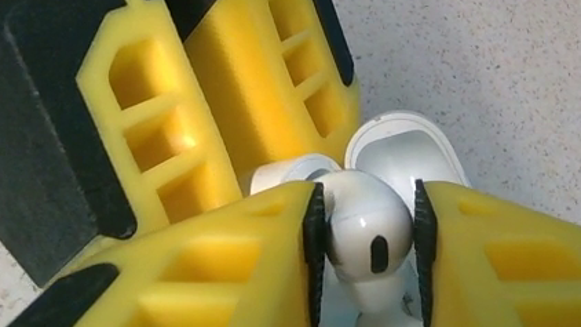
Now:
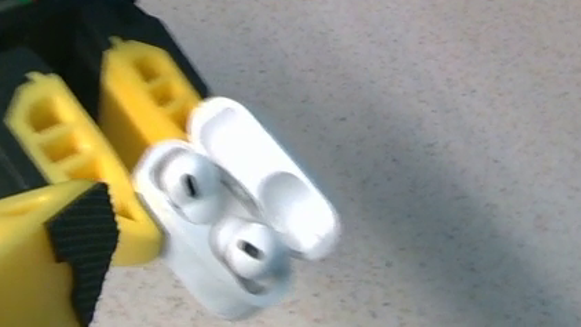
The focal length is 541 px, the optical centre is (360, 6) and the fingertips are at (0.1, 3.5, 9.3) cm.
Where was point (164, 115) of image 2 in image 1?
[299, 101]
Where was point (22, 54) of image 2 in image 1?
out of view
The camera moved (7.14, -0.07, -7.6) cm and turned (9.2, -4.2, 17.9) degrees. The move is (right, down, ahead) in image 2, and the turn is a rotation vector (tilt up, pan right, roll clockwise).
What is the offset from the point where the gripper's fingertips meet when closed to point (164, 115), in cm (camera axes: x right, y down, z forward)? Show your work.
Match in image 1: (299, 101)
Lens distortion: small
With the camera's turn undone = (299, 101) rotated by (-9.2, 4.2, -17.9) degrees = (384, 201)
Parallax in x = 384 - 164 = 220 px
Pixels from centre = 384 - 360 = 24 px
Depth = (focal length · move right - pixels from centre · move ahead) / parallax = (541 · 7.14 - 24 · (-7.6)) / 220 = (3862.74 - (-182.4)) / 220 = 4045.14 / 220 = 18.4 cm
Right of the camera = (x - centre x) · depth / focal length = (164 - 360) · 18.4 / 541 = -6.7 cm
Down from the camera = (y - centre y) · depth / focal length = (115 - 6) · 18.4 / 541 = 3.7 cm
From the fingertips = (right, down, depth) - fingertips = (-6.7, 3.7, 18.4) - (0.1, 3.5, 9.3) = (-6.8, 0.2, 9.1) cm
Between the fingers? no
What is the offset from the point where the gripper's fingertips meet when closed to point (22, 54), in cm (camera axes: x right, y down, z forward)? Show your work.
Match in image 1: out of view, so can't triangulate
Depth ≈ 16.8 cm
Right of the camera = (x - centre x) · depth / focal length = (22 - 360) · 16.8 / 541 = -10.5 cm
Down from the camera = (y - centre y) · depth / focal length = (54 - 6) · 16.8 / 541 = 1.5 cm
From the fingertips = (right, down, depth) - fingertips = (-10.5, 1.5, 16.8) - (0.1, 3.5, 9.3) = (-10.6, -2.0, 7.5) cm
Between the fingers? no
